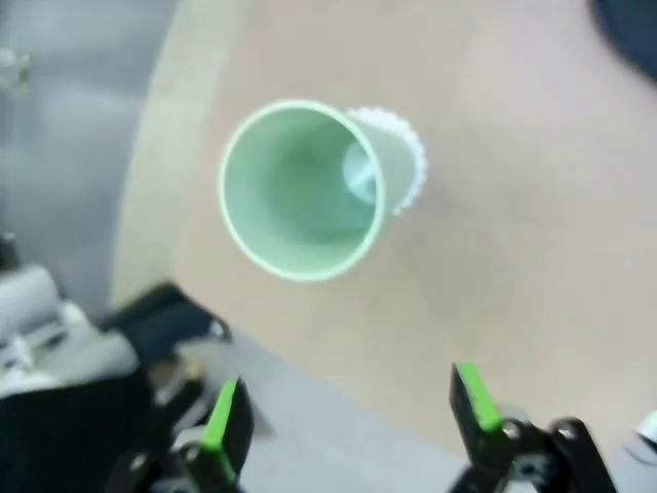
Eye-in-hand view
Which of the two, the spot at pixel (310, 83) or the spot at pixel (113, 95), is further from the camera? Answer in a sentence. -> The spot at pixel (113, 95) is further away.
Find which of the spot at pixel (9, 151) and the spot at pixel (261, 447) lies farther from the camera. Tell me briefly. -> The spot at pixel (9, 151), by depth.
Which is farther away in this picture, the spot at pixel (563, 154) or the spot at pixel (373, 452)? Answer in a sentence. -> The spot at pixel (373, 452) is deeper.
